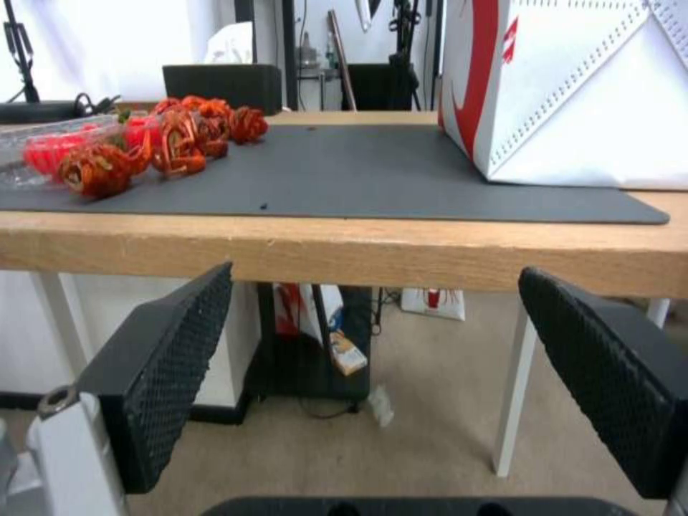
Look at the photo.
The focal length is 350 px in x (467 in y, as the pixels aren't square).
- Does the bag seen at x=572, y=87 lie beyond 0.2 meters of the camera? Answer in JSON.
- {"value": true}
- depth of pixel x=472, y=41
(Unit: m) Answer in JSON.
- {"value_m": 0.312}
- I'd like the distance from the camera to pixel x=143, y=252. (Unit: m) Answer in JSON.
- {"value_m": 0.209}
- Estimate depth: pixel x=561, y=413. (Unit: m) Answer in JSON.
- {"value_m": 1.115}
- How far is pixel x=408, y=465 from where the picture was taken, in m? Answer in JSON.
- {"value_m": 0.991}
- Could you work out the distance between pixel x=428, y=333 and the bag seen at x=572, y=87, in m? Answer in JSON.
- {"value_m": 1.290}
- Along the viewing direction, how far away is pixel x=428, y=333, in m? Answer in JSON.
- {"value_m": 1.476}
